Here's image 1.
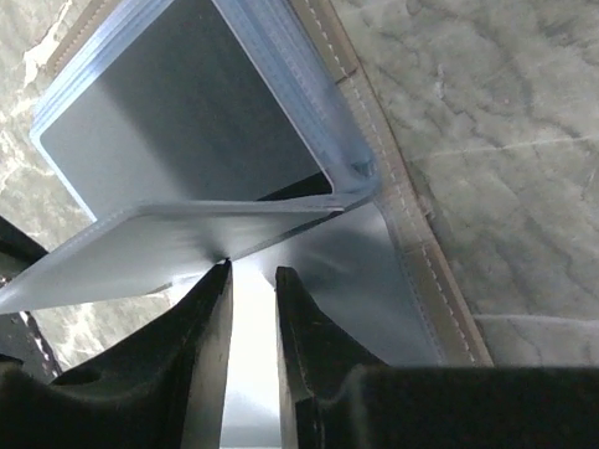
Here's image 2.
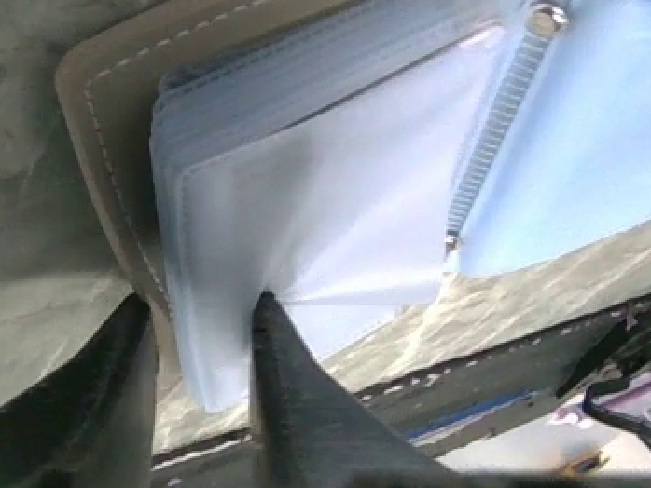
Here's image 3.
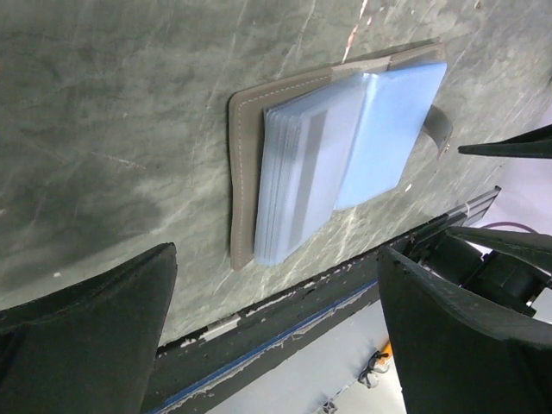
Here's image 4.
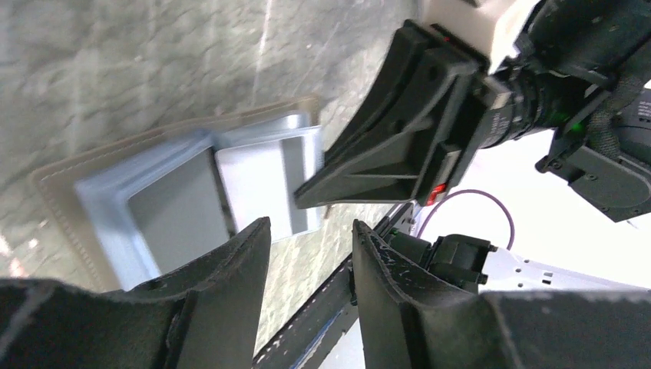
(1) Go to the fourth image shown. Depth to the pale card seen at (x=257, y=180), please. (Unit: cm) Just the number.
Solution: 20.3
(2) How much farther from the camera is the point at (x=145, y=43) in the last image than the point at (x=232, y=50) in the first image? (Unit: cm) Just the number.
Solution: 4.7
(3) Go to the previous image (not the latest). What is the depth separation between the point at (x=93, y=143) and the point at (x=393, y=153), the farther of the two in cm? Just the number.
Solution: 12.2
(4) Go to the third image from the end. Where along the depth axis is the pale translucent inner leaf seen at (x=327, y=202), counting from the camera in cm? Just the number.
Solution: 12.9
